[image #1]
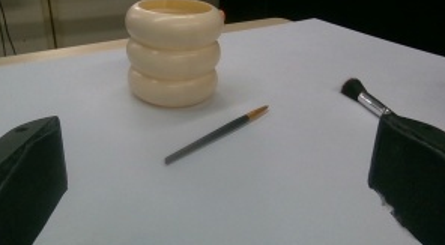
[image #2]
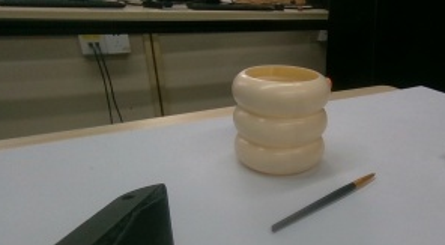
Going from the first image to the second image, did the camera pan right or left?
left

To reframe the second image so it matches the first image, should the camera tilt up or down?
down

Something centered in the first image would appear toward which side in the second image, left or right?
right

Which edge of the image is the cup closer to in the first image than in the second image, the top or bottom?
top

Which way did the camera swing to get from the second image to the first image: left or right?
right

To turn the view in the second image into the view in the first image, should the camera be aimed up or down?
down

